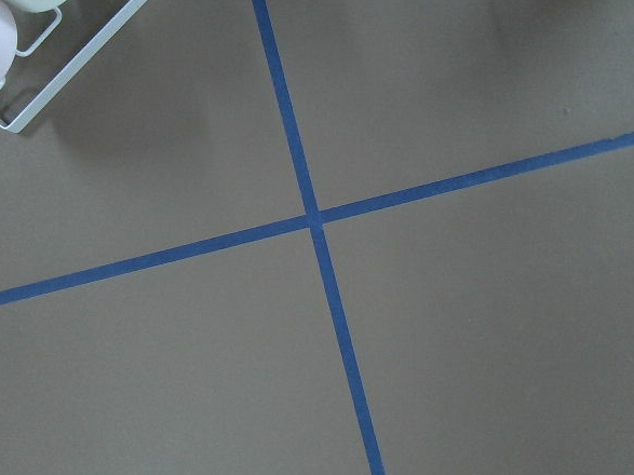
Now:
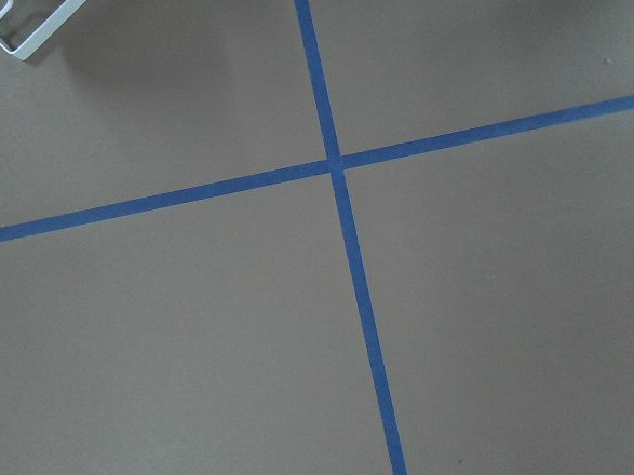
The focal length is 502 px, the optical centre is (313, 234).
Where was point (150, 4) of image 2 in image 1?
[134, 77]
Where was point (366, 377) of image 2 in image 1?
[352, 422]
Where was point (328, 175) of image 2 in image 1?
[308, 230]
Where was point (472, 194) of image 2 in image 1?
[445, 242]
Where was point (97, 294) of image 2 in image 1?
[92, 352]
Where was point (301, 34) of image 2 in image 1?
[277, 98]
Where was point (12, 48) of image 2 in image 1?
[6, 122]
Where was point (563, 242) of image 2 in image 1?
[534, 284]
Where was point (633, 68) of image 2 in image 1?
[592, 117]
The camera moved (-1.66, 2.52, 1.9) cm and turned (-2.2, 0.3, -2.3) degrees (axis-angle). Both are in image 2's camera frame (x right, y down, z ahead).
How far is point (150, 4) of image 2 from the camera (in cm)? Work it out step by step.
Match in image 1: (134, 77)
Lens distortion: small
Without the rotation = (134, 77) rotated by (2.2, -0.3, 2.3) degrees = (136, 48)
Parallax in y = 48 − 4 = 44 px
Pixels from centre = 48 − 234 = -186 px
Depth = (focal length × move down − pixels from centre × move ahead) ÷ parallax = (502 × 2.52 − (-186) × 1.9) ÷ 44 = (1265.04 − (-353.4)) ÷ 44 = 1618.44 ÷ 44 = 36.8 cm
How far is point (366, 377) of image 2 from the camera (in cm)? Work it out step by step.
Match in image 1: (352, 422)
Lens distortion: small
Without the rotation = (352, 422) rotated by (2.2, -0.3, 2.3) degrees = (342, 402)
Parallax in y = 402 − 377 = 25 px
Pixels from centre = 402 − 234 = 168 px
Depth = (focal length × move down − pixels from centre × move ahead) ÷ parallax = (502 × 2.52 − 168 × 1.9) ÷ 25 = (1265.04 − 319.2) ÷ 25 = 945.84 ÷ 25 = 37.8 cm
